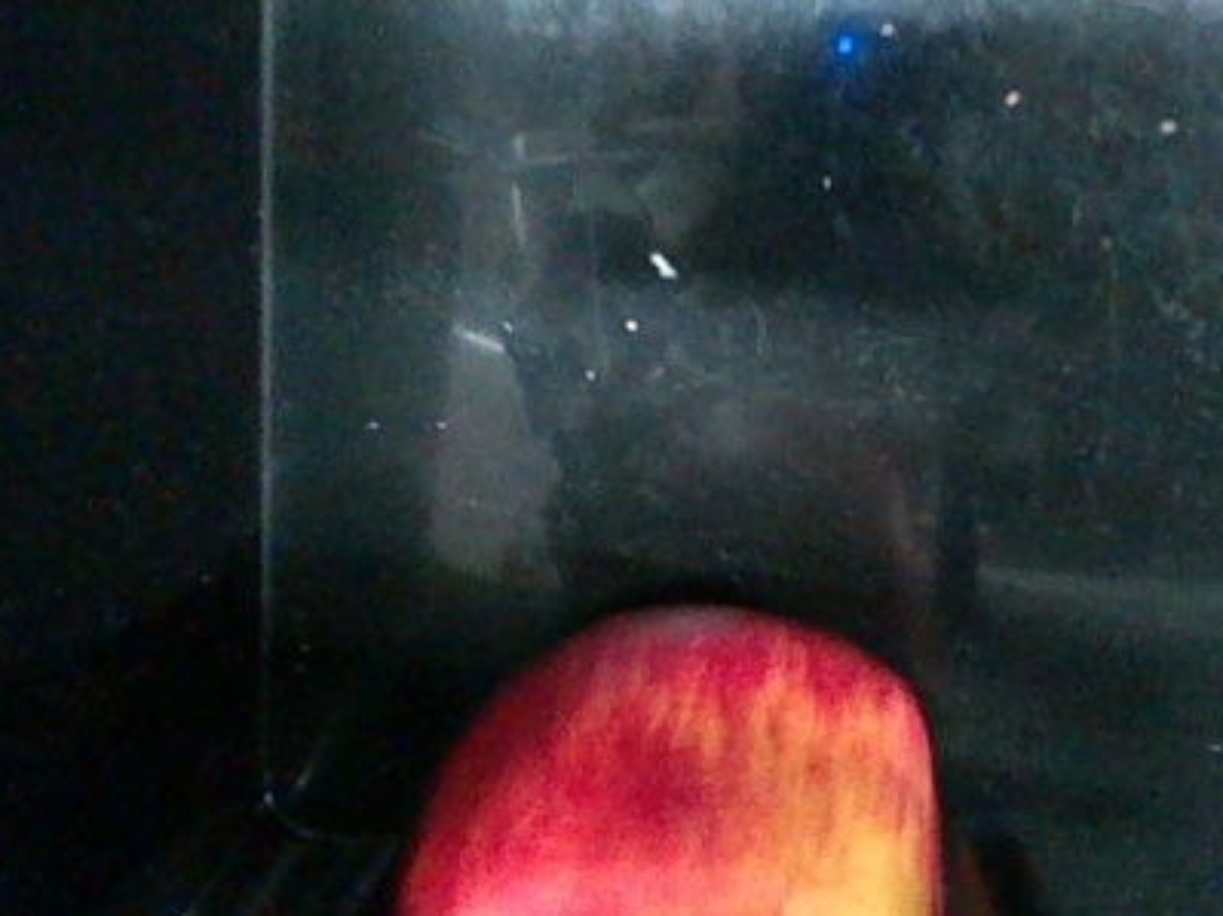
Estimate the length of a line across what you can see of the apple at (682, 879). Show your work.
Physical size ≈ 6.3 cm
Endpoints: (403, 879), (942, 879)
Size in the image = 942 - 403 = 539 px
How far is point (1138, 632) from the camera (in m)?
0.17
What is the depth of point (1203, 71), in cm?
14.1
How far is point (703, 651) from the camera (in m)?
0.15
